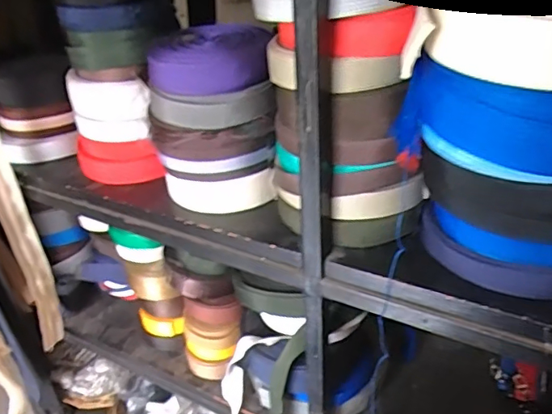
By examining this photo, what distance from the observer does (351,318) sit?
0.553m

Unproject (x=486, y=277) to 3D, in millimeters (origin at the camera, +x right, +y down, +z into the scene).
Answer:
(169, 57, 415)

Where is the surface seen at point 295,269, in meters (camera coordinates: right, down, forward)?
(0.018, 0.058, 0.479)

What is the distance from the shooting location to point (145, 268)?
2.349ft

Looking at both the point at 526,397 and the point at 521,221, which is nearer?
the point at 521,221

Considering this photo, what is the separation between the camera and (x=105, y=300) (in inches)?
31.91

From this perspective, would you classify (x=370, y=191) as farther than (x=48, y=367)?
No

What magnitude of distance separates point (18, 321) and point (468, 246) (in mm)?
684

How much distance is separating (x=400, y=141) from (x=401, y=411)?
0.398m

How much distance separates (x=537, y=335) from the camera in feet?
1.257

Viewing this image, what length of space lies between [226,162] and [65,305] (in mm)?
458

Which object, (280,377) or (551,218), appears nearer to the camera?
(551,218)

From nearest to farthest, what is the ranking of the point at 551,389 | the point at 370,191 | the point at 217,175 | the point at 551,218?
the point at 551,218, the point at 370,191, the point at 217,175, the point at 551,389

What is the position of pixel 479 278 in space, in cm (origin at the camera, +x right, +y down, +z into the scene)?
(16.4, 5.8, 41.8)

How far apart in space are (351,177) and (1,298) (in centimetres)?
59.6

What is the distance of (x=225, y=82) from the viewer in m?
0.459

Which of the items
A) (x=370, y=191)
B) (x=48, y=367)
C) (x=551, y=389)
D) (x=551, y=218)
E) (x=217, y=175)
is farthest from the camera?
(x=48, y=367)

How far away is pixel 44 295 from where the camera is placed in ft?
2.308

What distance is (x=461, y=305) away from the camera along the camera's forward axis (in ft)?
1.323

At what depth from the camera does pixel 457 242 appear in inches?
16.59

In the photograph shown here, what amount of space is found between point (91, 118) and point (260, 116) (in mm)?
220

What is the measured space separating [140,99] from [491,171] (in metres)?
0.359

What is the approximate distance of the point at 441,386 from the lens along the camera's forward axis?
0.660 metres
